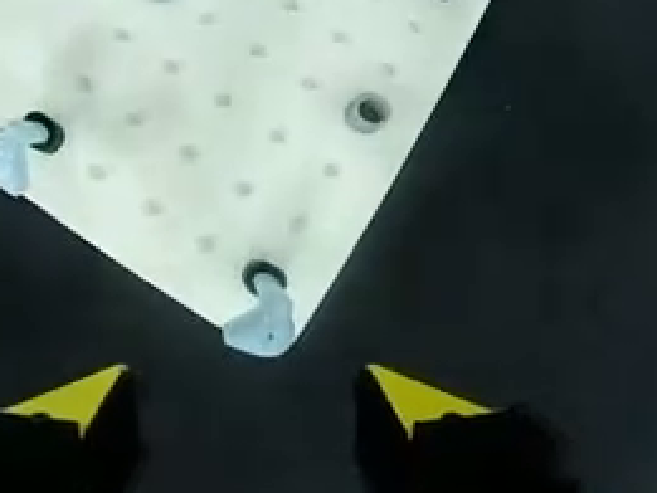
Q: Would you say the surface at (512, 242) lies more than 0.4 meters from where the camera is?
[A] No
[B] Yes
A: [A]
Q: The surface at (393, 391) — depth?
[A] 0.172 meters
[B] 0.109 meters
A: [B]
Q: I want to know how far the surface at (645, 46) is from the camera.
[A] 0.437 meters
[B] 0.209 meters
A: [B]
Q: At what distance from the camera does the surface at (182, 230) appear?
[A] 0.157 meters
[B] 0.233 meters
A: [A]
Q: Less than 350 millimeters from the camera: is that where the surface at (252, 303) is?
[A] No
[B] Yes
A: [B]
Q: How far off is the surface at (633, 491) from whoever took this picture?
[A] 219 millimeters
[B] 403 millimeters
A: [A]
